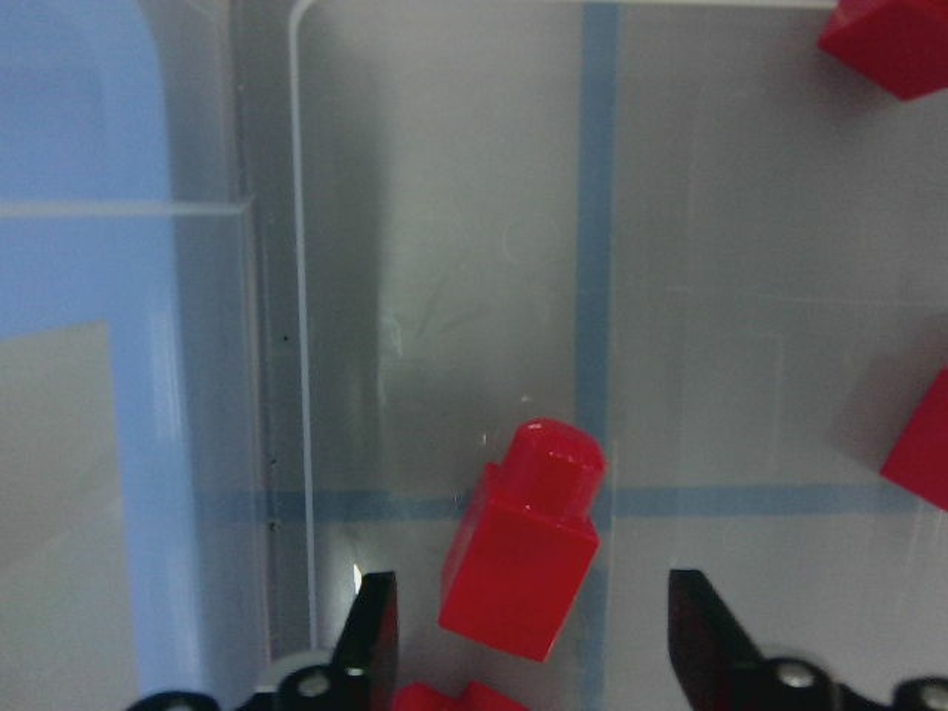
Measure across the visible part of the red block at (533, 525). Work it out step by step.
True size: about 6.2 cm
Opposite edges: (483, 643), (575, 428)
Apparent size = sqrt((575 - 483)^2 + (643 - 428)^2) = 234 px
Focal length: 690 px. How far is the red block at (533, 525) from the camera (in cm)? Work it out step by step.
Distance = focal length * true size / apparent size = 690 * 6.2 / 234 = 18.3 cm
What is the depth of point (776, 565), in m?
0.22
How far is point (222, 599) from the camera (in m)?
0.19
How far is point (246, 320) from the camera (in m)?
0.20
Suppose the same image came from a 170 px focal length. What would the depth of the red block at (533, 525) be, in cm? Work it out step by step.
Distance = focal length * true size / apparent size = 170 * 6.2 / 234 = 4.5 cm
